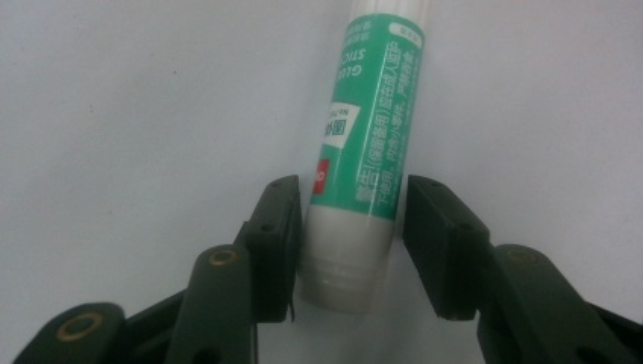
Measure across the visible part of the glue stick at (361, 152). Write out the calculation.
Real size ≈ 2.0 cm
Opposite edges: (322, 146), (403, 159)
Size in the image = √((403 - 322)² + (159 - 146)²) = 82 px
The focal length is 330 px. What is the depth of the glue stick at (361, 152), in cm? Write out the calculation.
Depth = focal length · real size / size in the image = 330 · 2.0 / 82 = 8.0 cm
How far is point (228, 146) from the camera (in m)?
0.11
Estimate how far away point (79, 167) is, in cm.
11.4
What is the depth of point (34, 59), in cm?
11.7
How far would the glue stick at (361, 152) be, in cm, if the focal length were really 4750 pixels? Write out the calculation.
Depth = focal length · real size / size in the image = 4750 · 2.0 / 82 = 115.9 cm
